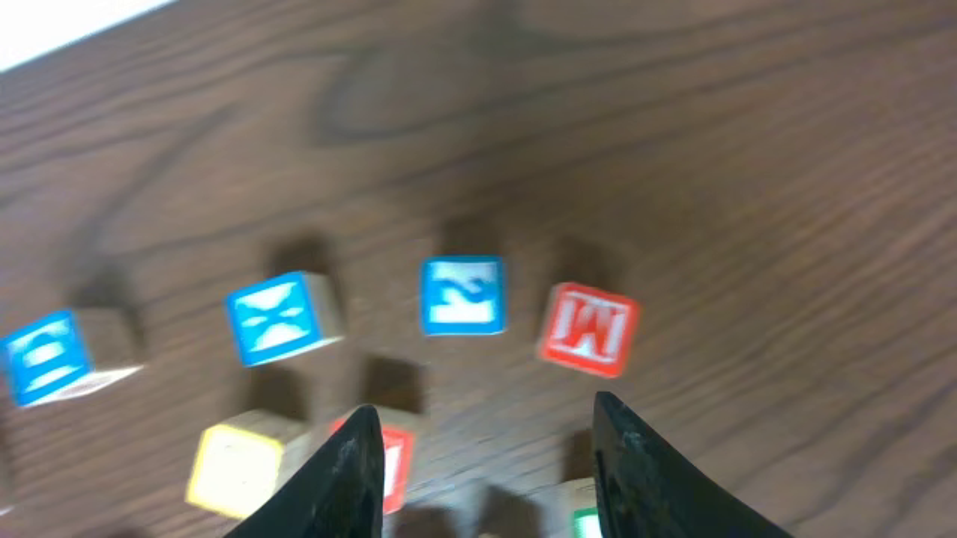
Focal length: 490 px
From the image, the width of the red-edged block at [592, 316] is estimated at 3.2 cm.
